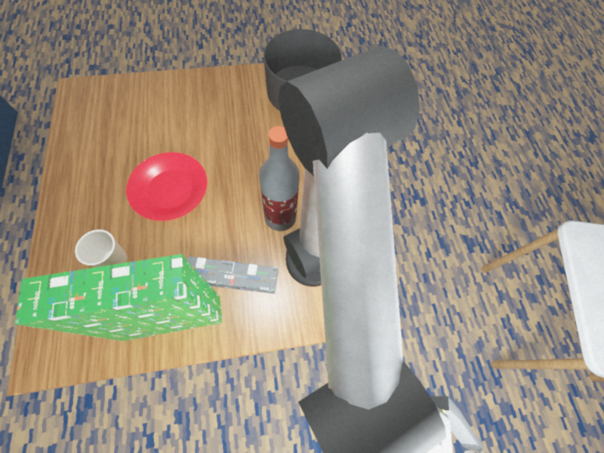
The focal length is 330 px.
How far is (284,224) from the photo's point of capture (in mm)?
732

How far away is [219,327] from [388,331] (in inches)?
18.79

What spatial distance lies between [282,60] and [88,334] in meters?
0.82

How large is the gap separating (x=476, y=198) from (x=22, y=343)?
1.68m

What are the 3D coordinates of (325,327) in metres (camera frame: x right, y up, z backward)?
(0.022, -0.093, -0.304)

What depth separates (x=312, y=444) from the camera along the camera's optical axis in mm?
1131

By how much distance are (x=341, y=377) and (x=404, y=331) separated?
3.646 feet

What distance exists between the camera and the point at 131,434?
1.12 m

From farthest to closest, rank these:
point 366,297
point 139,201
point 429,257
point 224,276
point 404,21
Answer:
1. point 404,21
2. point 429,257
3. point 139,201
4. point 224,276
5. point 366,297

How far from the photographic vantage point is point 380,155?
0.955 feet

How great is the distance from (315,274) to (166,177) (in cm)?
43.7

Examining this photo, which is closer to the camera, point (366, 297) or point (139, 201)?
point (366, 297)

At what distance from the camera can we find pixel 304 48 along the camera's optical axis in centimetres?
92.0

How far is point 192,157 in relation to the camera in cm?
80.5

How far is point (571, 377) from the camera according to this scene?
125.9 cm

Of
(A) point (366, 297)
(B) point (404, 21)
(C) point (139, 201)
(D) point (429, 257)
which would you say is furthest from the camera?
(B) point (404, 21)

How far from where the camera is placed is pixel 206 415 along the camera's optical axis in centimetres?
114.9

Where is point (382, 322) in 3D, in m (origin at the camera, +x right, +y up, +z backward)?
(0.068, -0.081, -0.279)

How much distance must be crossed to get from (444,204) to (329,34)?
1.22 m

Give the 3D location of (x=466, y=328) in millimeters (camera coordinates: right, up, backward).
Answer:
(659, -406, -1312)

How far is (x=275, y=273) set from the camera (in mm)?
688

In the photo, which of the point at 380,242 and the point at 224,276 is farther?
the point at 224,276
